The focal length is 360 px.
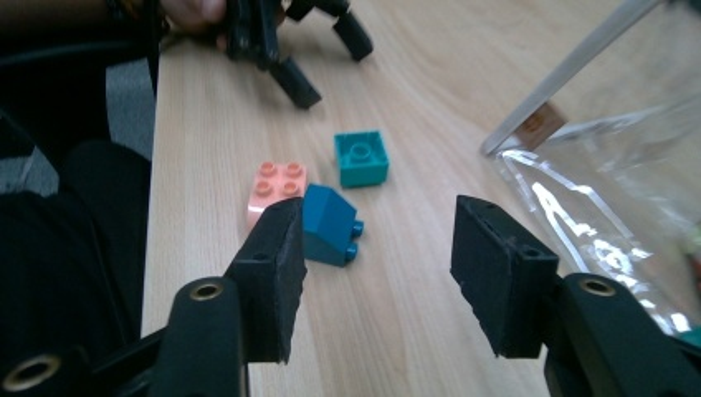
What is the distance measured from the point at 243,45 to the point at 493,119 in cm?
20.0

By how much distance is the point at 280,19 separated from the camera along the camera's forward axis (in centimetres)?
29.0

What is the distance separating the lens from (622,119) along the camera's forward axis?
0.298 metres

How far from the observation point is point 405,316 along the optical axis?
191 millimetres

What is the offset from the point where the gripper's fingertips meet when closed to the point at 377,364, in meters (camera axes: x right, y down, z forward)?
(0.005, 0.075, 0.063)

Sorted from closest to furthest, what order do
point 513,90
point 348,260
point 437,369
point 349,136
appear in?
point 437,369
point 348,260
point 349,136
point 513,90

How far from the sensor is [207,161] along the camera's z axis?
0.831ft

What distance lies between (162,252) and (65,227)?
4.24 inches

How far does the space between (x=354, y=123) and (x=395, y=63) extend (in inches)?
3.79

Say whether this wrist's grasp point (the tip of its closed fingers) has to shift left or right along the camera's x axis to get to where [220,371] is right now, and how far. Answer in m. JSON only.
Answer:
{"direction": "left", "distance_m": 0.027}

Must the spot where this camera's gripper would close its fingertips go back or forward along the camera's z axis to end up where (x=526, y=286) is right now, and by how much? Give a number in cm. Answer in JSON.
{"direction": "back", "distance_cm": 4.0}

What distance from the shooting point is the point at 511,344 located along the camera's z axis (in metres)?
0.077

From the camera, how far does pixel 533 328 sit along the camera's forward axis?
0.076 m

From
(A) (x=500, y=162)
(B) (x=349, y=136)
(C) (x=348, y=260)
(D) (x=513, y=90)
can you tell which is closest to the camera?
(C) (x=348, y=260)

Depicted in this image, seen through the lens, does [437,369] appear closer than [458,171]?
Yes

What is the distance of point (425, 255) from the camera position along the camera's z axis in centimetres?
21.4

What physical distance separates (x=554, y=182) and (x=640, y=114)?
0.128 m

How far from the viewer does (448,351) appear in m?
0.181

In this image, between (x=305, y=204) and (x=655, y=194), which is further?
(x=655, y=194)

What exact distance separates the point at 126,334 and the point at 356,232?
0.488 feet

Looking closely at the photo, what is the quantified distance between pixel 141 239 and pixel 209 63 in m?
0.171

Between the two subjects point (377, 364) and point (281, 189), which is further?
point (281, 189)

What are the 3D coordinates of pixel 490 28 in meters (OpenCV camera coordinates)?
(0.151, -0.183, 0.387)

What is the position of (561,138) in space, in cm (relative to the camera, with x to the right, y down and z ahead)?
(16.5, -4.7, 28.0)

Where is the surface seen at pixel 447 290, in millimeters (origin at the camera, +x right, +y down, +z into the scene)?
(54, 51, 201)

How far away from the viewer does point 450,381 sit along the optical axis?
0.173 metres

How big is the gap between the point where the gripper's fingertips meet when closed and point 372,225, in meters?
0.114
